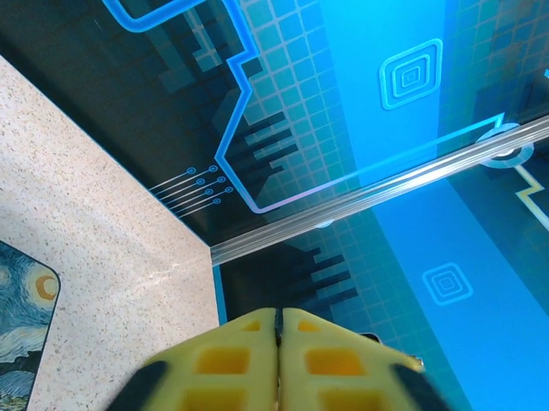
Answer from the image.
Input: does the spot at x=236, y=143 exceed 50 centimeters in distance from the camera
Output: yes
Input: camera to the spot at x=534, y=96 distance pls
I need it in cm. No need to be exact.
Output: 71
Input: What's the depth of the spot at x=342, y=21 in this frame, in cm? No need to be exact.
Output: 51
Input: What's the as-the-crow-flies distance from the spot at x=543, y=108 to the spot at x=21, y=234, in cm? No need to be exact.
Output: 100
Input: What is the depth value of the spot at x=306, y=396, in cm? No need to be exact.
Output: 5
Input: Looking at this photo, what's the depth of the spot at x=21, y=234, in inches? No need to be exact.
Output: 13
